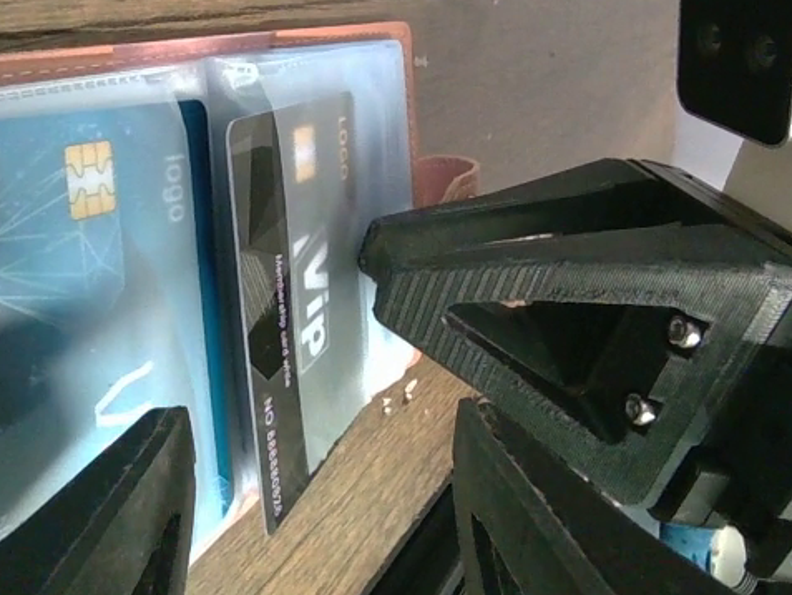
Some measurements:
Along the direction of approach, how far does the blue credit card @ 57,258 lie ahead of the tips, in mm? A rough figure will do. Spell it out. ten millimetres
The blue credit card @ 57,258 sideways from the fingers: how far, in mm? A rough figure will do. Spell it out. left by thirty-eight millimetres
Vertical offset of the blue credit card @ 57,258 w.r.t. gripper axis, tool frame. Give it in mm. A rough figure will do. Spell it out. up by twenty-six millimetres
